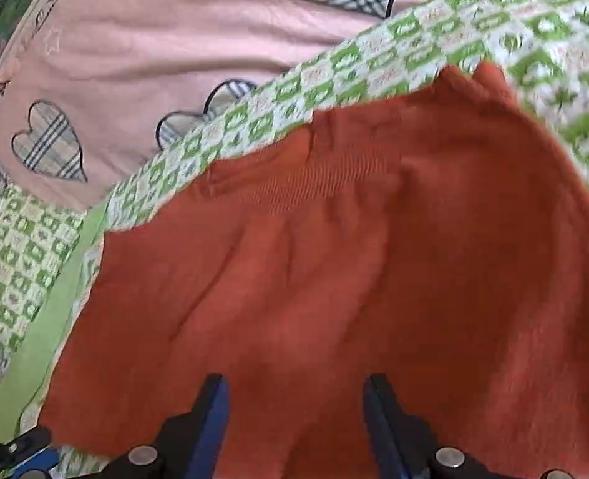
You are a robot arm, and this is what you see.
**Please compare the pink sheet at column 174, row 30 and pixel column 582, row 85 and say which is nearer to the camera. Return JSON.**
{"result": "pixel column 582, row 85"}

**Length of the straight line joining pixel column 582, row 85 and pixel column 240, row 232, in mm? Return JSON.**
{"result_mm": 286}

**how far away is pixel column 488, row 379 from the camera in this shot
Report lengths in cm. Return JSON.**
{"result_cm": 11.3}

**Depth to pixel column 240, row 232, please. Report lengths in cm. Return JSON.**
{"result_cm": 32.0}

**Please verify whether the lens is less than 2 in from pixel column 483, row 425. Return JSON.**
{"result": false}

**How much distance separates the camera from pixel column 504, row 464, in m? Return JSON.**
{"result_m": 0.093}

